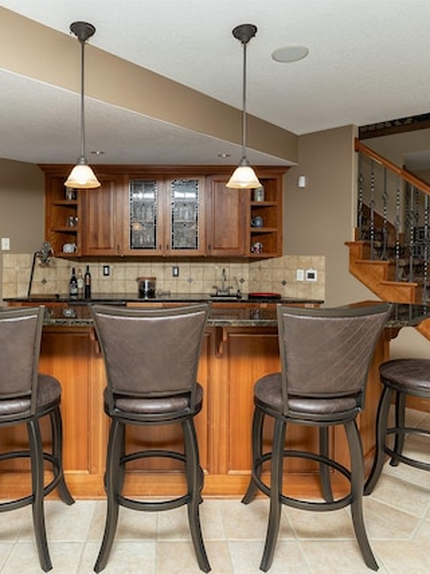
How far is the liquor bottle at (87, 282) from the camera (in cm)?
469.1
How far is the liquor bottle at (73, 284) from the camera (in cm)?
466.4
